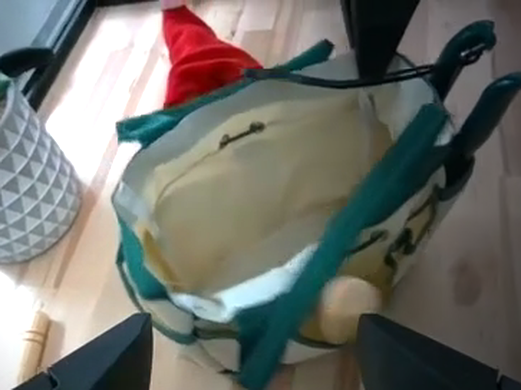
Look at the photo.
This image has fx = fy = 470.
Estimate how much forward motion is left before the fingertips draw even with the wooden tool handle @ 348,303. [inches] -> roughly 3.7 inches
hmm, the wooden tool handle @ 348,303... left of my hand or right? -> right
